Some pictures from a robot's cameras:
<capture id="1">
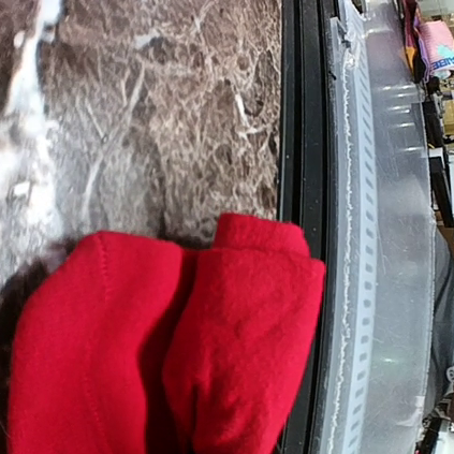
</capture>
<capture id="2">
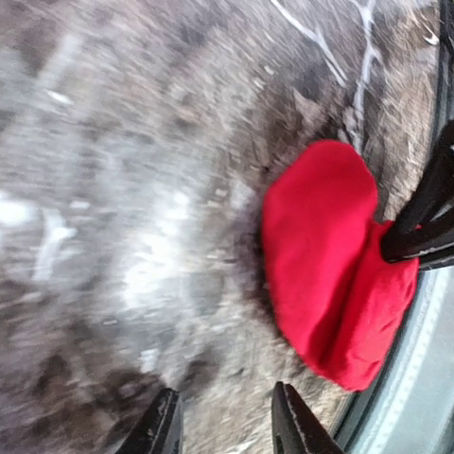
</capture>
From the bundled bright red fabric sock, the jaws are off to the left as seen in the photo.
